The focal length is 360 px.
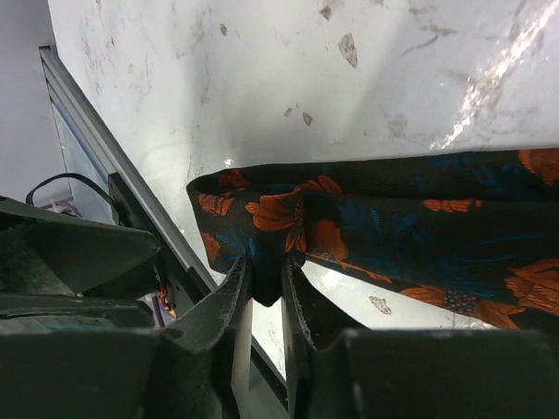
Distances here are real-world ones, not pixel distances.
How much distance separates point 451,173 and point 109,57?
0.287 m

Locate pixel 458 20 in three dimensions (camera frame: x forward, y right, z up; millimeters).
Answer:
(97, 48, 50)

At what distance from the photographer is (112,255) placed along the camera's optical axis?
0.189 meters

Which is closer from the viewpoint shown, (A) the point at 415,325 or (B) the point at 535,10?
(B) the point at 535,10

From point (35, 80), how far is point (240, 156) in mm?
445

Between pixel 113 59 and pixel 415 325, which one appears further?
pixel 113 59

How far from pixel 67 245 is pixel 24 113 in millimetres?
442

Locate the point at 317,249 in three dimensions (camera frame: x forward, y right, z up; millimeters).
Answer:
(151, 16, -17)

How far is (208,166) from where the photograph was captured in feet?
0.758

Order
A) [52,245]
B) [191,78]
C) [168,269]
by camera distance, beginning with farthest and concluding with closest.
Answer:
[168,269] > [191,78] > [52,245]

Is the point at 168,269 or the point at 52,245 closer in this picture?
the point at 52,245

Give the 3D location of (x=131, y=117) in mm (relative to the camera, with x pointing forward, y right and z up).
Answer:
(303, -125, 78)

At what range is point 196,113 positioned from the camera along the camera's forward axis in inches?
8.62

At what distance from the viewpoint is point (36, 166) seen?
1.895 ft

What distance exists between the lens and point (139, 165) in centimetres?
33.2

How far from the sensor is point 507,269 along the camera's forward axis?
97 millimetres

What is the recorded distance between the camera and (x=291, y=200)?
0.131 m

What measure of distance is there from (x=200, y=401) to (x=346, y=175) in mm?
103

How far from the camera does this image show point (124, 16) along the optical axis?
242 millimetres

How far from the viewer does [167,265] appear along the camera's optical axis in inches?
13.18

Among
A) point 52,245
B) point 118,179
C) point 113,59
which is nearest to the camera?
point 52,245

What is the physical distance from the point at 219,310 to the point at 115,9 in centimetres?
25.1

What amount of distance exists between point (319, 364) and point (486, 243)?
0.076 meters
